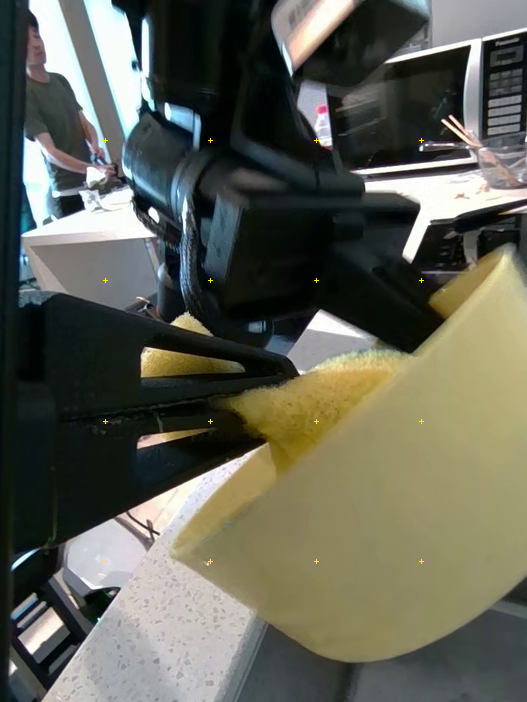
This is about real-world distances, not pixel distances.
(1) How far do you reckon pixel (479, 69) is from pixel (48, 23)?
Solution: 341 centimeters.
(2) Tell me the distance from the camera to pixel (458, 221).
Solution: 82 centimeters.
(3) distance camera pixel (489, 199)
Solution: 93 centimeters.
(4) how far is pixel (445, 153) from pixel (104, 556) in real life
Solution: 130 centimeters.
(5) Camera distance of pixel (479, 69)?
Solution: 105 centimeters.
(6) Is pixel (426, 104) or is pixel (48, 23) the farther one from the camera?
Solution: Pixel (48, 23).
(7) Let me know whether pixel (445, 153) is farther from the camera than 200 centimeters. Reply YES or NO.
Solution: NO.
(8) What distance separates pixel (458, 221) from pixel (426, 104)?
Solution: 50 centimeters.
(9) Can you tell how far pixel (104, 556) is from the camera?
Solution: 114 centimeters.
